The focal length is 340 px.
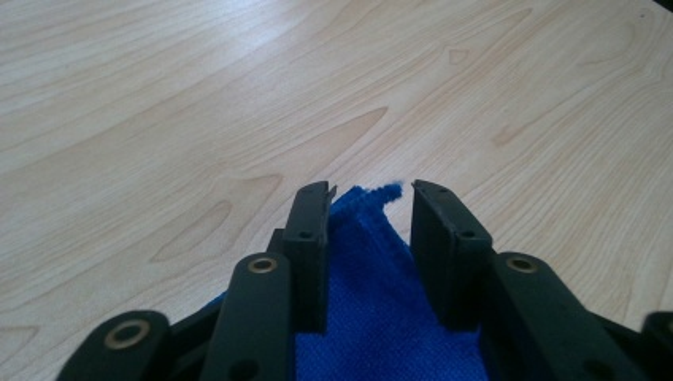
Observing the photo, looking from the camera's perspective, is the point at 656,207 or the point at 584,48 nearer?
the point at 656,207

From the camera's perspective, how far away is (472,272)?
0.242 feet

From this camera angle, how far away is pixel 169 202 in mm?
140

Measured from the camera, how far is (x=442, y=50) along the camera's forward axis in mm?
221

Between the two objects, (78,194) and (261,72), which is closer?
(78,194)

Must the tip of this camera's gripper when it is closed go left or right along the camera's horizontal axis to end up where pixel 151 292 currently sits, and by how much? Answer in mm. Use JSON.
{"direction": "left", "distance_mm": 77}

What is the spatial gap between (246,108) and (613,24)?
31.0 cm

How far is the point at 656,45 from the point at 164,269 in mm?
385

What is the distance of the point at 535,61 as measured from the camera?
0.235m

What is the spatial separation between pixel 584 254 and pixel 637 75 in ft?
0.575

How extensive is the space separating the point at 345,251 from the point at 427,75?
13.3 cm

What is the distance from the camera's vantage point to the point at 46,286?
0.118 metres

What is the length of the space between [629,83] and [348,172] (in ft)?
0.753

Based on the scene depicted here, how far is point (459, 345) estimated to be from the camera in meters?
0.110

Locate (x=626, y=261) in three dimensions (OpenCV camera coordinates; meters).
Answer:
(0.144, 0.035, 0.169)

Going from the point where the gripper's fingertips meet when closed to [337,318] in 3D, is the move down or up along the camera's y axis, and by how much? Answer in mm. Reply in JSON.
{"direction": "down", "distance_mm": 35}

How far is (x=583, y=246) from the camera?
0.551 ft

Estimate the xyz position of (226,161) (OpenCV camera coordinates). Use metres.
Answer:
(-0.049, -0.013, 0.154)

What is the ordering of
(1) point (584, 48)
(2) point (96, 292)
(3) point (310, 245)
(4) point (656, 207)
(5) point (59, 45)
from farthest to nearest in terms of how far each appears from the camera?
(1) point (584, 48)
(4) point (656, 207)
(5) point (59, 45)
(2) point (96, 292)
(3) point (310, 245)

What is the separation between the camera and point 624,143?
211 mm

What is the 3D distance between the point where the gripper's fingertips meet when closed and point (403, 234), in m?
0.045

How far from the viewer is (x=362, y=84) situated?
0.632ft

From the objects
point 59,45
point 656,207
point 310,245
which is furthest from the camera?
point 656,207

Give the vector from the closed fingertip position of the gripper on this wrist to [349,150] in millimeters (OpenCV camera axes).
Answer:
(-4, -26, 57)

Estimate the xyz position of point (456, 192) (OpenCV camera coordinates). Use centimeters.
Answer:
(6.0, 0.2, 16.9)

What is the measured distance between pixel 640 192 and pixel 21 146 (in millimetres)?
307

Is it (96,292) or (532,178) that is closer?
(96,292)
